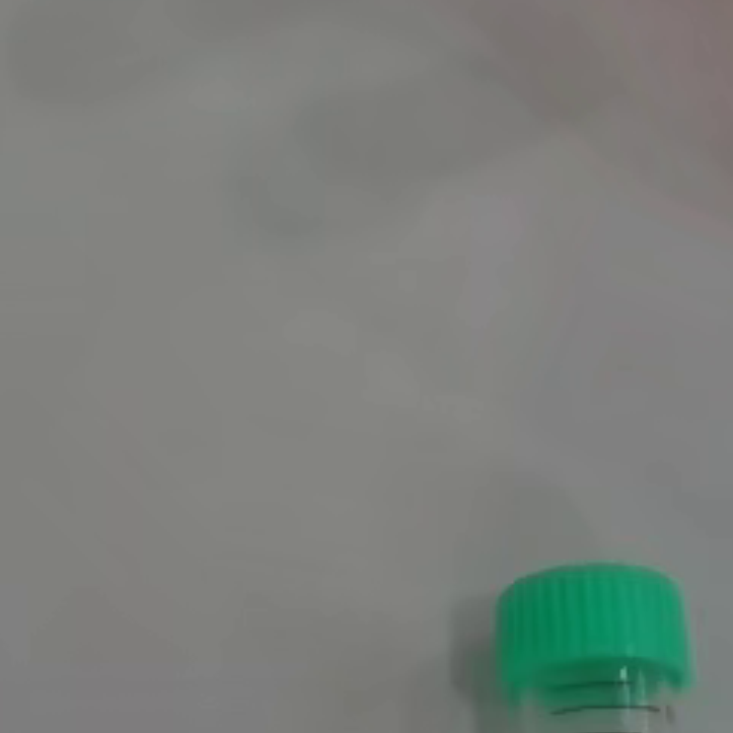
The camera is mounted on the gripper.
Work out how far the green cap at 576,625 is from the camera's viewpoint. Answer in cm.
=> Roughly 20.5 cm
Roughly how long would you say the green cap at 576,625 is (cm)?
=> Roughly 2.1 cm
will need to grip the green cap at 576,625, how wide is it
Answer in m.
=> Roughly 0.013 m
